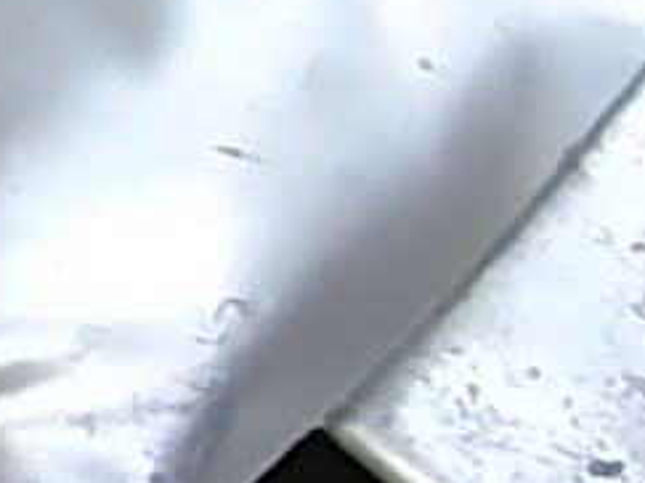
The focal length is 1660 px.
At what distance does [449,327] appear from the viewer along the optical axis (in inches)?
19.86

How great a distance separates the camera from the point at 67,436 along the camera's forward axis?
0.500m

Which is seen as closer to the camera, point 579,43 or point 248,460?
point 248,460

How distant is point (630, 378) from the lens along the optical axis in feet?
1.604

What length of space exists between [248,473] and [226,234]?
0.088m

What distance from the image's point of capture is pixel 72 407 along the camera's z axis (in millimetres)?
504

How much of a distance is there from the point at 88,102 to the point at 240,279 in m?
0.076

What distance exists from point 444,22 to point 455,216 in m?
0.067

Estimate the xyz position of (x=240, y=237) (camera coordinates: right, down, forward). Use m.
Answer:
(-0.025, -0.001, 0.513)

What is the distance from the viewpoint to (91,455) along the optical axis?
0.497 m

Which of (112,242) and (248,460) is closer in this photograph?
(248,460)

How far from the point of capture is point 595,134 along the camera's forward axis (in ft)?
1.679

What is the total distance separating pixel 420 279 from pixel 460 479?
5.9cm

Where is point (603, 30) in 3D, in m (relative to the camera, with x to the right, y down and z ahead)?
(0.087, -0.066, 0.509)

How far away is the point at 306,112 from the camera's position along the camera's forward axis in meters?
0.517

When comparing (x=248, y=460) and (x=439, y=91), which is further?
(x=439, y=91)

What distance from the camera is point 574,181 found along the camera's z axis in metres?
0.512

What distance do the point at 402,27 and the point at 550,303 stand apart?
0.326 ft

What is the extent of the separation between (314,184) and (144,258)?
57 mm

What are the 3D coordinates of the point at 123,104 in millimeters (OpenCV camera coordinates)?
(-62, -43, 528)

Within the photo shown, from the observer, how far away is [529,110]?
1.647 ft
